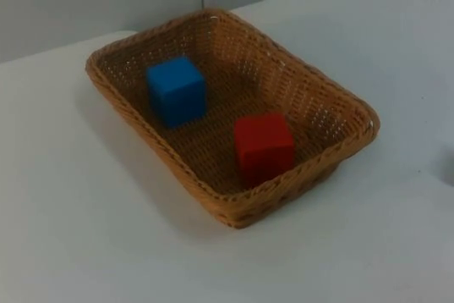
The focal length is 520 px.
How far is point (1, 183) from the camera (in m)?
0.561
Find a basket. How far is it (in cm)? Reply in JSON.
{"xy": [254, 77], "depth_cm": 61.1}
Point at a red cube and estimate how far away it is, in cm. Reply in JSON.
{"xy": [263, 138], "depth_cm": 48.6}
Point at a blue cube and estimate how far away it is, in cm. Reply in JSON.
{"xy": [177, 85], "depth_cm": 55.1}
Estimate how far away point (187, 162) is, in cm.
54.9
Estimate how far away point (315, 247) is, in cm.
47.9
